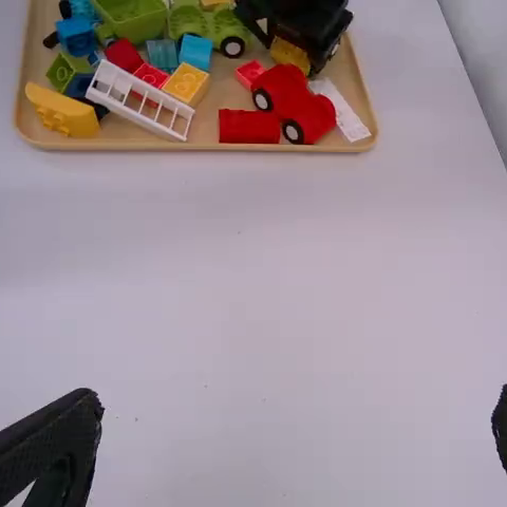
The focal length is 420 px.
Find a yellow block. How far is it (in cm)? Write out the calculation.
Location: (185, 83)
Endpoints: (171, 76), (202, 91)
Apparent span = √((202 - 171)² + (91 - 76)²) = 34 px
Real span ≈ 3.6 cm
Distance = focal length × real span / apparent span = 420 × 3.6 / 34 = 44.5 cm
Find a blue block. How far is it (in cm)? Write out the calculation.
Location: (195, 52)
Endpoints: (180, 48), (210, 56)
Apparent span = √((210 - 180)² + (56 - 48)²) = 31 px
Real span ≈ 3.4 cm
Distance = focal length × real span / apparent span = 420 × 3.4 / 31 = 46.1 cm
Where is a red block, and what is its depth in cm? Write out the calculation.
Location: (246, 126)
Endpoints: (219, 126), (279, 126)
Apparent span = 279 - 219 = 60 px
Real span ≈ 6.3 cm
Distance = focal length × real span / apparent span = 420 × 6.3 / 60 = 44.1 cm
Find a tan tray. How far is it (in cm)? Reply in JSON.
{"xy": [170, 145], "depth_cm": 41.4}
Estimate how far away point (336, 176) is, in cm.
45.9
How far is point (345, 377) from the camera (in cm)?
36.6
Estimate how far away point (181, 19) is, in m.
0.466
